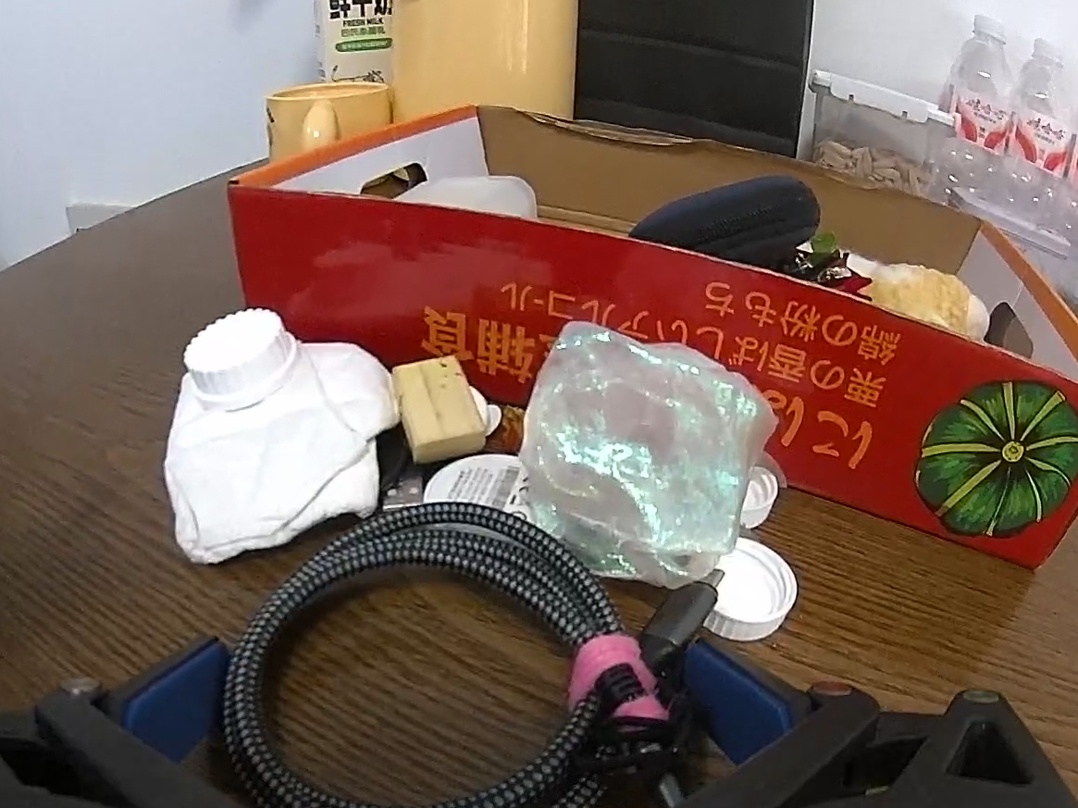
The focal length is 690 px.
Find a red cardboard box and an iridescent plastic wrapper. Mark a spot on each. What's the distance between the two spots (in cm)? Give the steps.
Red cardboard box: at (981, 444), depth ≈ 16.3 cm
Iridescent plastic wrapper: at (642, 440), depth ≈ 14.4 cm
Difference across the image ≈ 11.7 cm
Depth difference = 16.3 - 14.4 = 1.9 cm
Straight-line distance = √(difference across the image² + depth difference²) = √(11.7² + 1.9²) = 11.9 cm
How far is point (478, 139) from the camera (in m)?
0.398
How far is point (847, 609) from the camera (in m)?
0.168
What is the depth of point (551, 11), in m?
0.395
